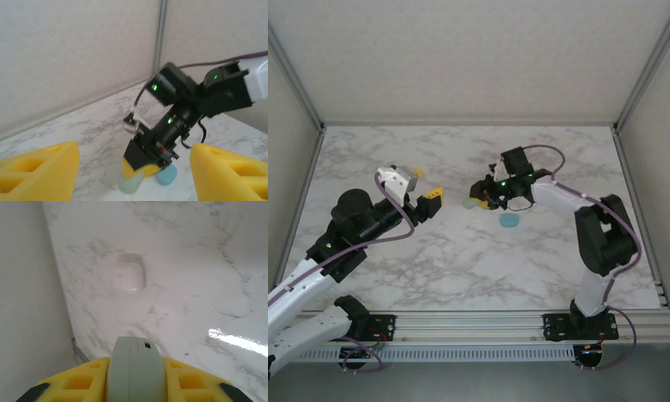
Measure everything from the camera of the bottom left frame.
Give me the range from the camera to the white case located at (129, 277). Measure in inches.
8.5 inches or so.
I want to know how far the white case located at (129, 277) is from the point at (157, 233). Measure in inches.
Approximately 2.5 inches.
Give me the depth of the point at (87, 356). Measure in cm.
The point at (87, 356) sits about 58.2 centimeters away.
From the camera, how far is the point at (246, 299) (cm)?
Maybe 13.1 centimeters.
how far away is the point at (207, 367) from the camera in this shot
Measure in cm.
Maybe 17.9 centimeters.
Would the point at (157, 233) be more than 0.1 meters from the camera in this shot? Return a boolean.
True
